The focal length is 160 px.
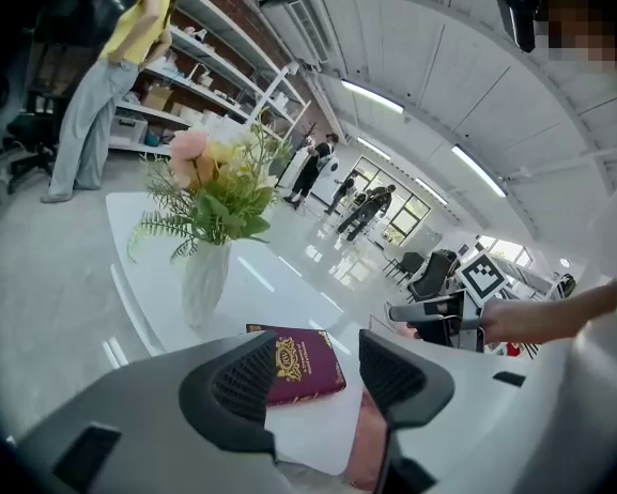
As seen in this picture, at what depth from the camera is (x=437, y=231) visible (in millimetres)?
4849

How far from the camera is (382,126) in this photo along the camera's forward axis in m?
3.484

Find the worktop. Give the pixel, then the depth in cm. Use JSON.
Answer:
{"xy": [259, 292], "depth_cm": 47.7}

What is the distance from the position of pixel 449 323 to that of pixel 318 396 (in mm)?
300

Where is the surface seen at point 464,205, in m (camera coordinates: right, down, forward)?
(4.436, -1.218, 3.401)

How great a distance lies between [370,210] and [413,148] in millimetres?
2356

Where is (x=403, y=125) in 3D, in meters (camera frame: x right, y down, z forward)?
(2.112, -2.784, 2.816)

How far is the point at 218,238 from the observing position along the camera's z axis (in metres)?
0.213

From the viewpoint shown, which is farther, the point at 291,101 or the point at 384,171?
the point at 384,171

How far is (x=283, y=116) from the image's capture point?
262.5cm

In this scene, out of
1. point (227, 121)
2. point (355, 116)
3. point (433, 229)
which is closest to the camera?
point (227, 121)

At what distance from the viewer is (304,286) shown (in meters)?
0.631

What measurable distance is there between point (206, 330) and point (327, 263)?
6.191ft

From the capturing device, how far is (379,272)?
3259mm

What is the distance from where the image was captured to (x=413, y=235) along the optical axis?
5206mm

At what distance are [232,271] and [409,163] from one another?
5.232 m

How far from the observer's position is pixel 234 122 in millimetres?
1535

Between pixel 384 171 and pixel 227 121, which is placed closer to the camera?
pixel 227 121
